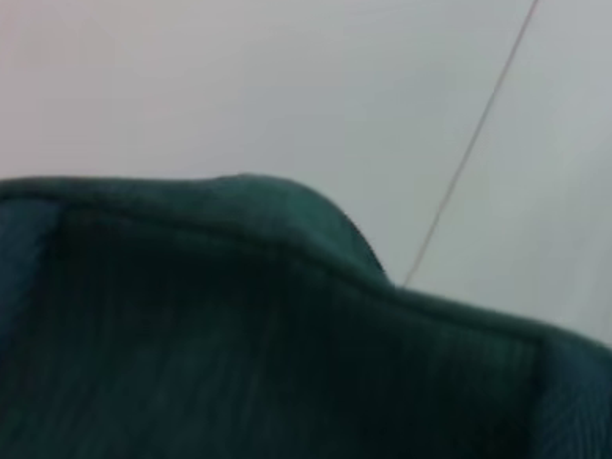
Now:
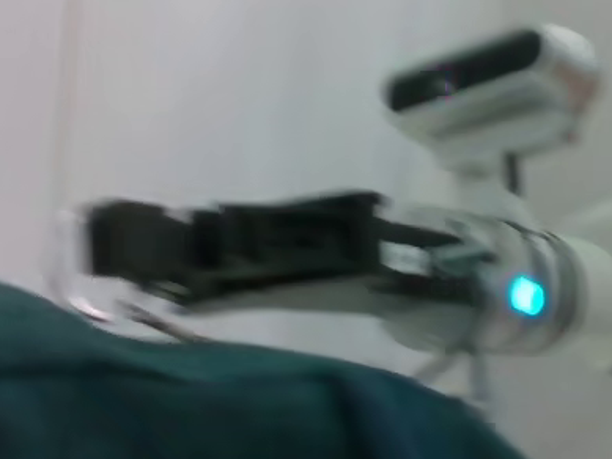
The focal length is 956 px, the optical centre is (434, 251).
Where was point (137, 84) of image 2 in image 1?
[503, 193]
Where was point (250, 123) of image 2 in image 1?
[581, 255]
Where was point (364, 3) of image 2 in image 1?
out of view
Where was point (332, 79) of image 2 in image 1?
out of view
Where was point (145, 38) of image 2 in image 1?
[522, 156]
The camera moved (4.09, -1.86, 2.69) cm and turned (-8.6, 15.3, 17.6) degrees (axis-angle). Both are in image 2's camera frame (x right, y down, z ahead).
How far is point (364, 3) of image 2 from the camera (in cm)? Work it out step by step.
Match in image 1: out of view, so can't triangulate
Depth by eye ≈ 113.4 cm
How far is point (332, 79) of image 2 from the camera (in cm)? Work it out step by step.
Match in image 1: out of view, so can't triangulate
Depth by eye ≈ 106.0 cm
